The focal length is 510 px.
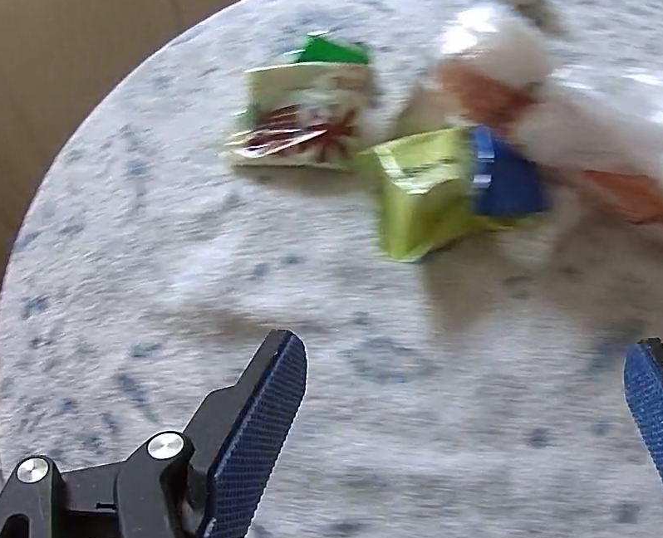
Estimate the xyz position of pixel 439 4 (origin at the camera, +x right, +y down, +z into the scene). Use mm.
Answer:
(74, -200, 347)

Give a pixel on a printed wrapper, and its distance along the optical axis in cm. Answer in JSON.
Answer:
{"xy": [305, 117], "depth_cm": 27.8}

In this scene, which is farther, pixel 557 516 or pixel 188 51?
pixel 188 51

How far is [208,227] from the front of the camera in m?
0.27

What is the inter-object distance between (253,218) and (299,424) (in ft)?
0.36

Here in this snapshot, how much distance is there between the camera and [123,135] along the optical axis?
0.32 m

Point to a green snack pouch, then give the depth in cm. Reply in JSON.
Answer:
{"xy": [421, 196], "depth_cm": 21.6}

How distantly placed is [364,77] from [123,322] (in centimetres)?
18.2

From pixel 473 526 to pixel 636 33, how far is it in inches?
13.90

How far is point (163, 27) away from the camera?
80.9cm

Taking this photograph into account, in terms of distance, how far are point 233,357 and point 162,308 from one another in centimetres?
4.8

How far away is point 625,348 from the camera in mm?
197

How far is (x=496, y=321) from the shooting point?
0.709 ft

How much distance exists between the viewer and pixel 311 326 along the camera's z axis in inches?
9.06

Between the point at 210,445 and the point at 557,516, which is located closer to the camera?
the point at 210,445

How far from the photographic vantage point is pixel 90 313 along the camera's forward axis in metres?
0.25

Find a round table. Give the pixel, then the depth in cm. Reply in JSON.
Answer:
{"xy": [378, 499], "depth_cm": 18.8}

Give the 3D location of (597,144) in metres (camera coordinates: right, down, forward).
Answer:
(0.116, -0.054, 0.199)

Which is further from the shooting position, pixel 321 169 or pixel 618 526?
pixel 321 169

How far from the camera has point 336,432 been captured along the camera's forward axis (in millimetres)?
205
